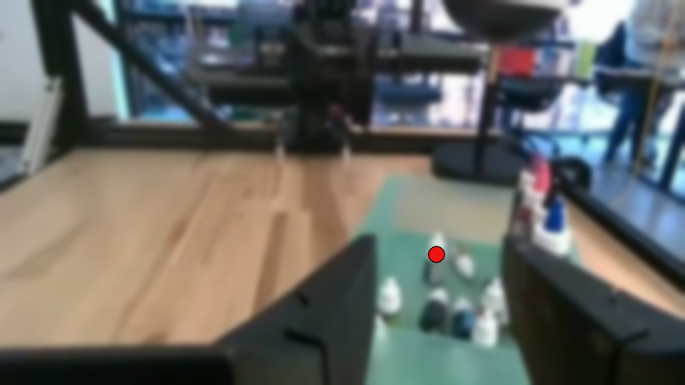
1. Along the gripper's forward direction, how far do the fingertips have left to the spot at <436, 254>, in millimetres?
262
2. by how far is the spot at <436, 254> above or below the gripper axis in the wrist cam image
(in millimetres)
down: 158
